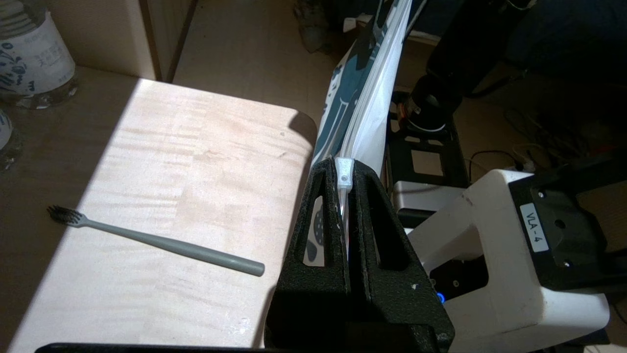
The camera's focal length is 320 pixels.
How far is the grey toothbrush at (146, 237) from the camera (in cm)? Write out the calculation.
True size: about 18.0 cm
Endpoints: (47, 211), (264, 269)
Apparent size = sqrt((264 - 47)^2 + (269 - 211)^2) = 225 px
Depth = focal length * true size / apparent size = 320 * 18.0 / 225 = 25.6 cm
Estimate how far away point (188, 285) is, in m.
0.261
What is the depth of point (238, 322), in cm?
25.7
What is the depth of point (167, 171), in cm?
30.7
